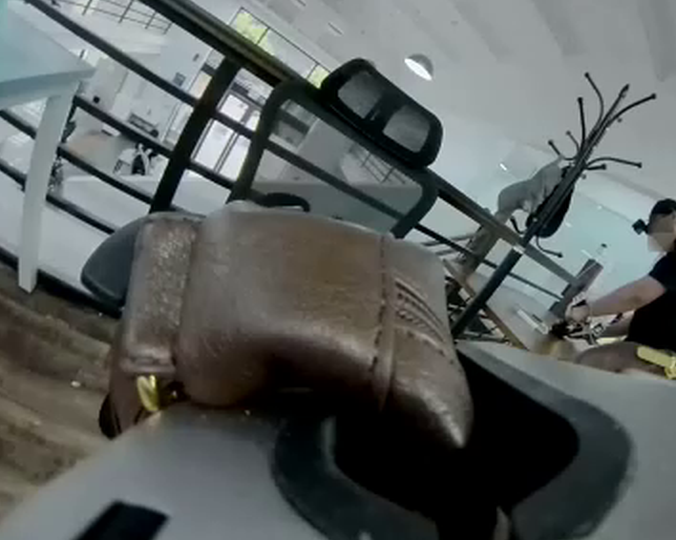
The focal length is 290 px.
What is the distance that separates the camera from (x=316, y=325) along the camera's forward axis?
0.282 ft

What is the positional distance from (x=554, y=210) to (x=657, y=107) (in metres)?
3.040

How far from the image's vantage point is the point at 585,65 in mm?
2008

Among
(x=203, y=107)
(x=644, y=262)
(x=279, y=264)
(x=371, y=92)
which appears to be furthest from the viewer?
(x=644, y=262)

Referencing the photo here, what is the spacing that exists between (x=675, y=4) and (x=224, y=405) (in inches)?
130.28

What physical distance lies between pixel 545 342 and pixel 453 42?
15.435 ft

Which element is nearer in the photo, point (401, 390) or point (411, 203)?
point (401, 390)

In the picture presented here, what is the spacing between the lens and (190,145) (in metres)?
0.839

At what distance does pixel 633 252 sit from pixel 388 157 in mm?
4250

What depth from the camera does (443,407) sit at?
7.7 cm

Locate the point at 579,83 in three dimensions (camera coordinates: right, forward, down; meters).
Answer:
(2.966, 2.242, -2.317)

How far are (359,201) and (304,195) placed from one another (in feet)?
0.476

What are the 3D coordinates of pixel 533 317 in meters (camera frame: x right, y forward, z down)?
(0.845, 1.112, 0.260)

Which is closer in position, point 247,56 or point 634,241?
point 247,56

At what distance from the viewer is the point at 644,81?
4.783ft

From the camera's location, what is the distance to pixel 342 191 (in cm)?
74.4

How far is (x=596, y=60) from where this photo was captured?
70.97 inches

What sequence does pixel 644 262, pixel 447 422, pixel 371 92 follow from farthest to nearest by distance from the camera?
pixel 644 262, pixel 371 92, pixel 447 422

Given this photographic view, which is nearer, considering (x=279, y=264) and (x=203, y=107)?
(x=279, y=264)

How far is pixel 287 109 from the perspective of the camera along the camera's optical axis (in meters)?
0.650

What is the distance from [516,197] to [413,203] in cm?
37.6

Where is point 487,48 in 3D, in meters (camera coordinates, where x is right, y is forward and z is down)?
(2.086, 3.076, -3.338)

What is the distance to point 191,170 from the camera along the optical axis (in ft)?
2.888
